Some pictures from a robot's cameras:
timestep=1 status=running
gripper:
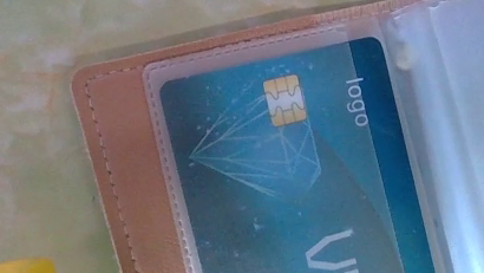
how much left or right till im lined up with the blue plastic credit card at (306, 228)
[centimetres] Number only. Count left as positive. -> -0.4
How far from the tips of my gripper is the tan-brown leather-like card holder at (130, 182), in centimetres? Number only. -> 3.9
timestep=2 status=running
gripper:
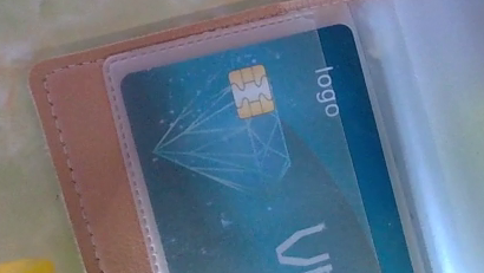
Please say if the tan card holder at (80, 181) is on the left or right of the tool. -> left
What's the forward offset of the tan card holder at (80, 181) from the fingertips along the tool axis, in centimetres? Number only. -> 1.2
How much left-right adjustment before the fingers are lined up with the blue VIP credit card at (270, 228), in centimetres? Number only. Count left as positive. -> 0.4
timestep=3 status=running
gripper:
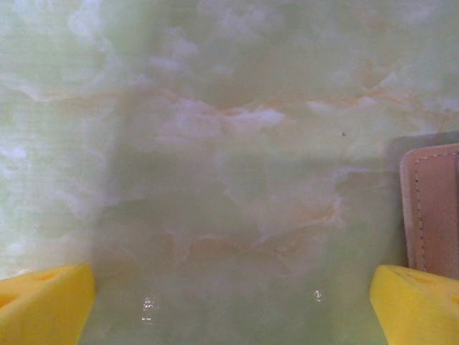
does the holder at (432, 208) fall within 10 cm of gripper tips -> Yep.
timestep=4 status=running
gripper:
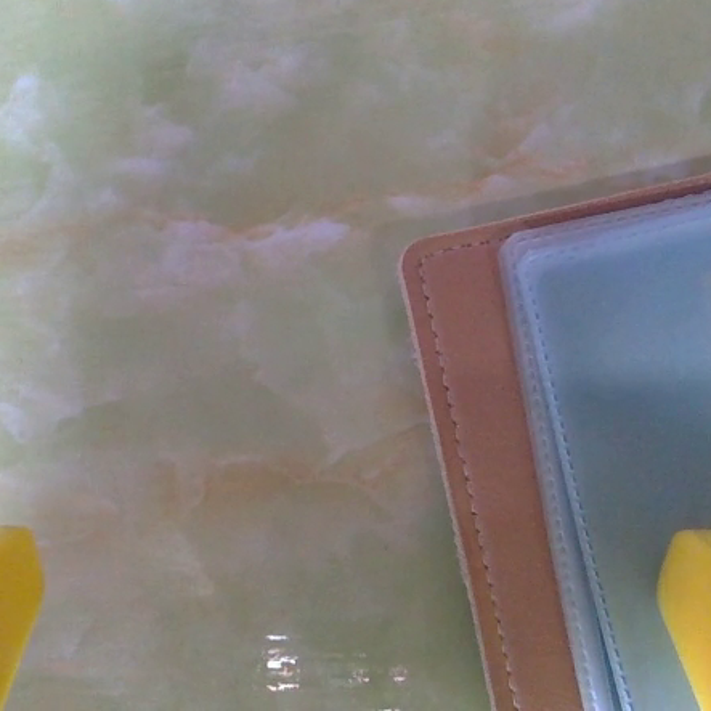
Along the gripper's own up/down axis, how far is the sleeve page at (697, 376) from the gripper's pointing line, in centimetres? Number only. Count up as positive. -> 1.9
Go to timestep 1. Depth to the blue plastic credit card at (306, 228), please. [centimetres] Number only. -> 10.9
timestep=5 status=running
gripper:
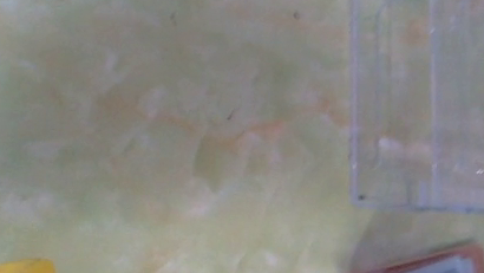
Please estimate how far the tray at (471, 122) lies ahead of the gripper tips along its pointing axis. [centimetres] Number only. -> 13.7
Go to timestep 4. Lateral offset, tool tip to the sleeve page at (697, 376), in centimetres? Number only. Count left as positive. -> -5.3
